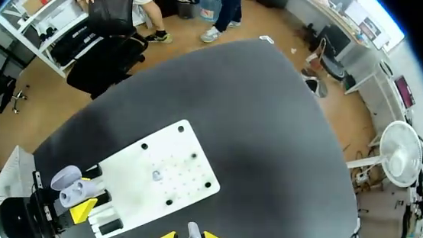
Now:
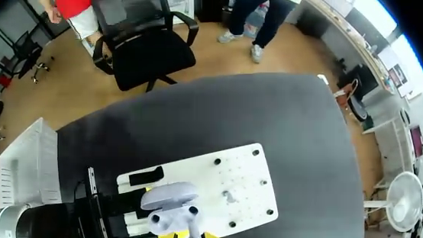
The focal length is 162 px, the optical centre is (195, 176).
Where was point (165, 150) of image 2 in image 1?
[105, 148]
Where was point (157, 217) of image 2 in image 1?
[64, 194]
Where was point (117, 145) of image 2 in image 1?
[73, 153]
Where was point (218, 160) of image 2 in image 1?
[145, 145]
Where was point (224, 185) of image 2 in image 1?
[155, 167]
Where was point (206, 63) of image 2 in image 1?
[169, 57]
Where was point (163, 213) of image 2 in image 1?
[66, 190]
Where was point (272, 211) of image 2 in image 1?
[209, 183]
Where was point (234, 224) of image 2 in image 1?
[170, 202]
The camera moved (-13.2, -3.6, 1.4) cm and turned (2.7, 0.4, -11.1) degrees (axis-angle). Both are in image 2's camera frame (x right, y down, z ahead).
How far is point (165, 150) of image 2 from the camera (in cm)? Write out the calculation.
In image 1: (105, 148)
Lens distortion: too large to triangulate
Depth ≈ 31.2 cm
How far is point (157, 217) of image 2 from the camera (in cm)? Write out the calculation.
In image 1: (64, 194)
Lens distortion: too large to triangulate
Depth ≈ 13.8 cm
